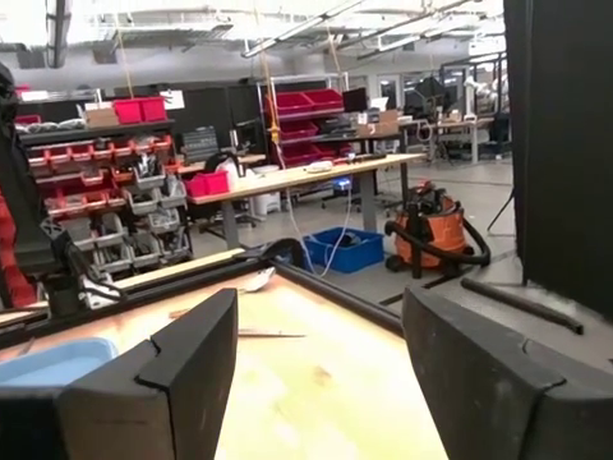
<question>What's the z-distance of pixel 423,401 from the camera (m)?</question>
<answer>0.402</answer>
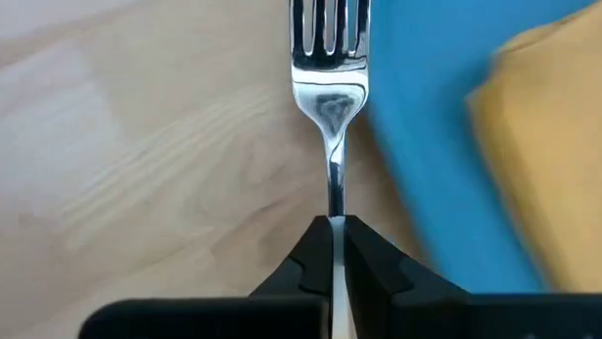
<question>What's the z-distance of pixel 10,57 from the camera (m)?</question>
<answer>0.124</answer>
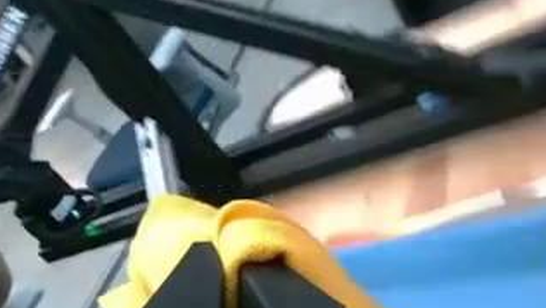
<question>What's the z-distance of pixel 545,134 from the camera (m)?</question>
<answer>0.338</answer>
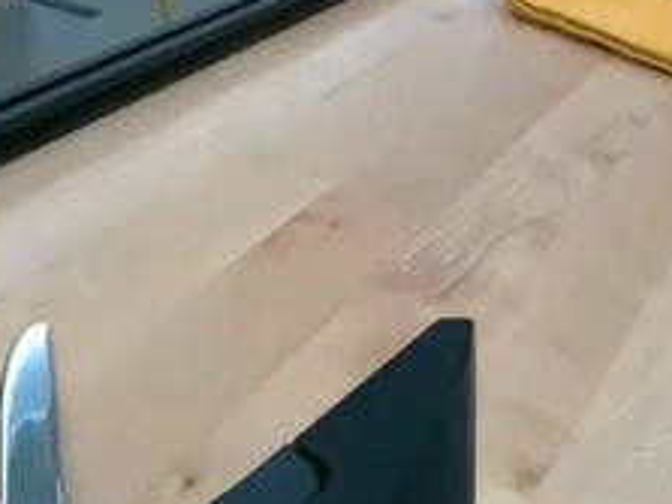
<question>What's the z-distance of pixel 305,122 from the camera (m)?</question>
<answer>0.482</answer>
